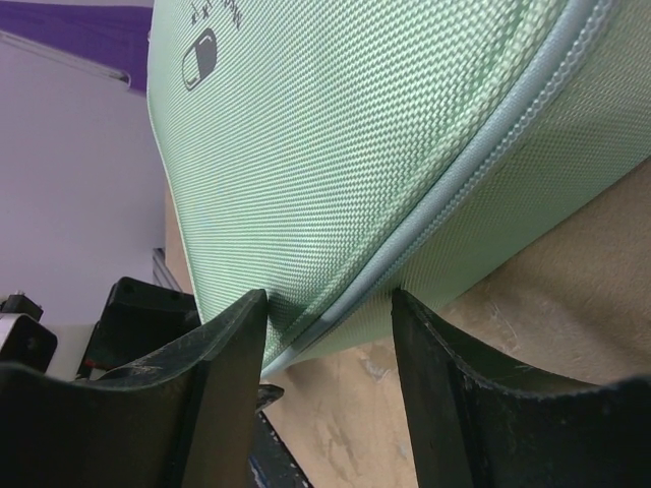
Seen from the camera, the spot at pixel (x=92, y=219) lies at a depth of 66.7 cm.
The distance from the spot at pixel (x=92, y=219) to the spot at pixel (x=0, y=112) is 19.0 cm.
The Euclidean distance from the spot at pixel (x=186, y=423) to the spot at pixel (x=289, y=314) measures 7.5 cm.
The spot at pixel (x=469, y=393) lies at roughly 6.5 cm from the camera.
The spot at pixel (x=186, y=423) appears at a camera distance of 6.6 cm.
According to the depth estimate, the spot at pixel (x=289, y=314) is 14.0 cm from the camera.
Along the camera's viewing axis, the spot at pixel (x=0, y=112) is 55.8 cm out.
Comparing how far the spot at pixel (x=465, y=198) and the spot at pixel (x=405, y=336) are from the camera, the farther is the spot at pixel (x=405, y=336).
